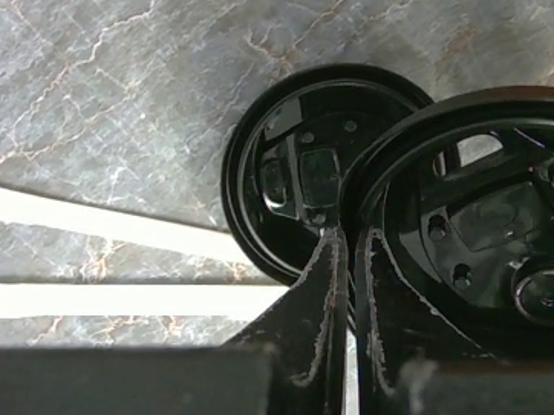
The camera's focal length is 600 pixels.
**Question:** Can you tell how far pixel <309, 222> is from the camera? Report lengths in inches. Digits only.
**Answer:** 9.5

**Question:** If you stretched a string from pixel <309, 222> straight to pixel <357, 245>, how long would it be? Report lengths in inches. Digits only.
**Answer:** 4.2

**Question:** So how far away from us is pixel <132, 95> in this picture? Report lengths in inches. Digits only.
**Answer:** 9.2

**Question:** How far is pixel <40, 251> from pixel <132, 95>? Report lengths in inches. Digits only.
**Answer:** 2.9

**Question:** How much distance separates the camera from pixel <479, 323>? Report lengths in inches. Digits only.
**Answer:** 6.3

